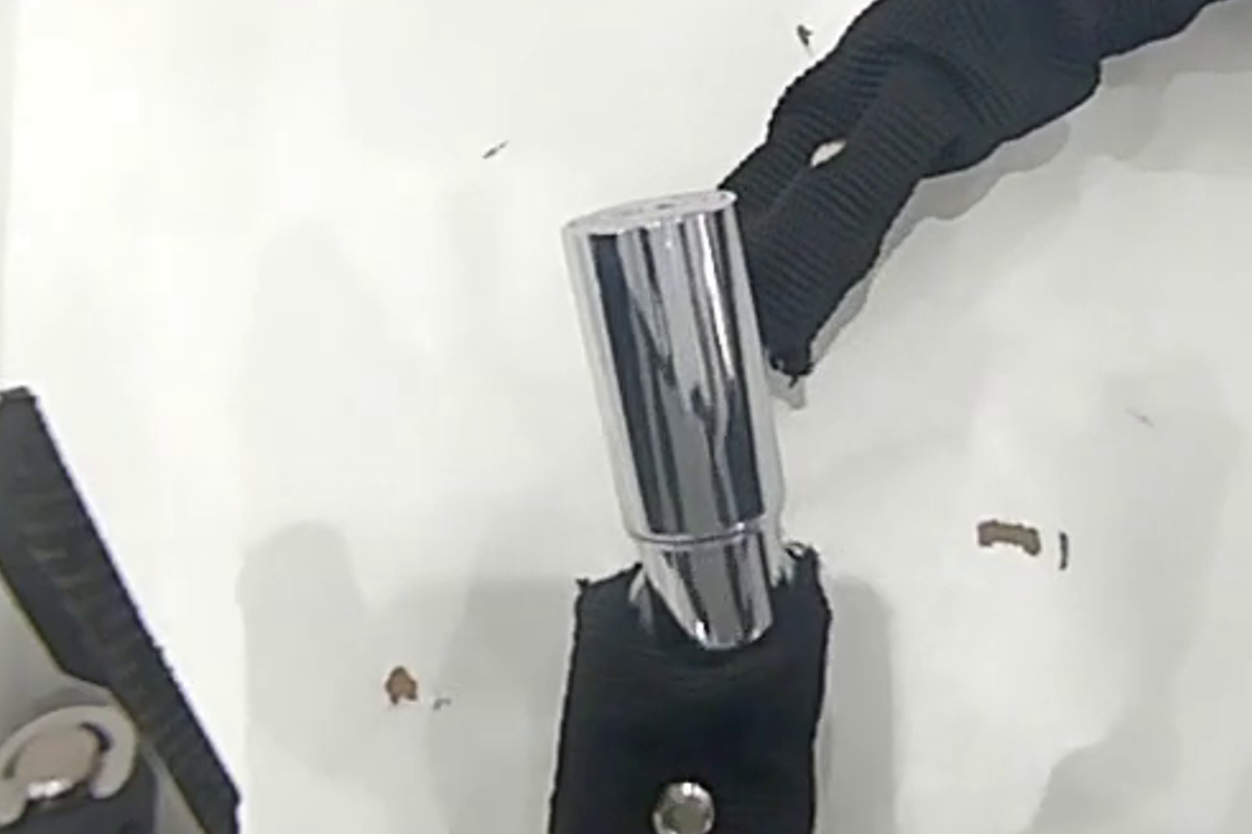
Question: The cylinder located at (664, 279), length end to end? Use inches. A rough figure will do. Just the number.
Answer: 2

